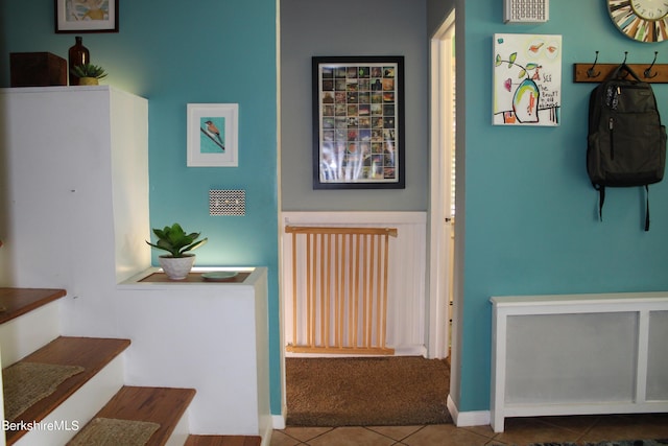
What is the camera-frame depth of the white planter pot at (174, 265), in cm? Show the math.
Opposite edges: (158, 260), (194, 260)
Real size across the view ≈ 15.5 cm
Size in the image = 194 − 158 = 36 px
Focal length ≈ 510 px
Depth = focal length × real size / size in the image = 510 × 15.5 / 36 = 219.6 cm
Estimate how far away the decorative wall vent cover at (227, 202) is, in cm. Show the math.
Opposite edges: (208, 202), (246, 202)
Real size across the view ≈ 17.6 cm
Size in the image = 246 − 208 = 38 px
Depth = focal length × real size / size in the image = 510 × 17.6 / 38 = 236.2 cm
